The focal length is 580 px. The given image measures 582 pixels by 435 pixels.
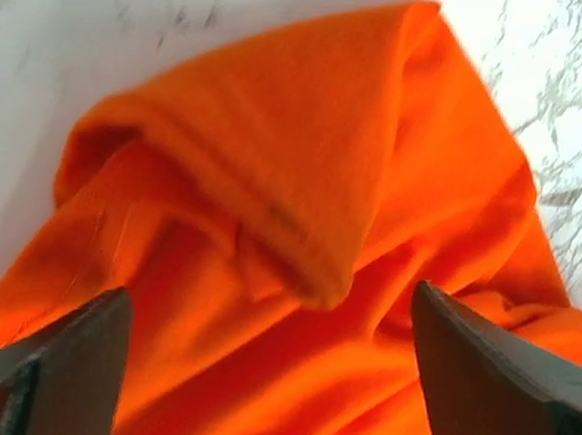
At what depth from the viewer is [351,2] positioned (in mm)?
168

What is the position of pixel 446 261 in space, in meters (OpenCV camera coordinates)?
(0.055, 0.016, 0.208)

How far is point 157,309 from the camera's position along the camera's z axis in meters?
0.160

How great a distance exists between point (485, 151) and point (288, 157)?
0.307 ft

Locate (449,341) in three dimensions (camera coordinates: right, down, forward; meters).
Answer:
(0.032, 0.025, 0.119)

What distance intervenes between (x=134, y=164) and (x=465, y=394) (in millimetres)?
89

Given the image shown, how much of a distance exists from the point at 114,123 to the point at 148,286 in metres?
0.050

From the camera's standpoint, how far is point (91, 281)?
0.147 meters

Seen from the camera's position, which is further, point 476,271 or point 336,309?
point 476,271

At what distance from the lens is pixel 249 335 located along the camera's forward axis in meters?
0.172

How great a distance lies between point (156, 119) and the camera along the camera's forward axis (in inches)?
5.12

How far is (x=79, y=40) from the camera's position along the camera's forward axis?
13.9 cm

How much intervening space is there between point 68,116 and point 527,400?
0.121 metres

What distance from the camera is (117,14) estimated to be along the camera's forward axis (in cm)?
14.0

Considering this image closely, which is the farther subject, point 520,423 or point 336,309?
point 336,309

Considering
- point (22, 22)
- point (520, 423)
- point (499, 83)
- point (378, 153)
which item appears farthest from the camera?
point (499, 83)

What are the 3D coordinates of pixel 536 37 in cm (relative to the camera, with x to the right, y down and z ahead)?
(8.7, -6.3, 20.7)

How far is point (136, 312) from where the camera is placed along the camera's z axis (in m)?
0.160

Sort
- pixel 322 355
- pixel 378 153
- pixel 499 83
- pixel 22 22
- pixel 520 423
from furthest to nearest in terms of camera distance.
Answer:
pixel 499 83
pixel 322 355
pixel 378 153
pixel 22 22
pixel 520 423

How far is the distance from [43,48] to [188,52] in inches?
1.42

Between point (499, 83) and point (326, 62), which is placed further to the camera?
point (499, 83)

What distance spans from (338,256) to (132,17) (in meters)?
0.078

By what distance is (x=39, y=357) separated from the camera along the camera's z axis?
93 millimetres
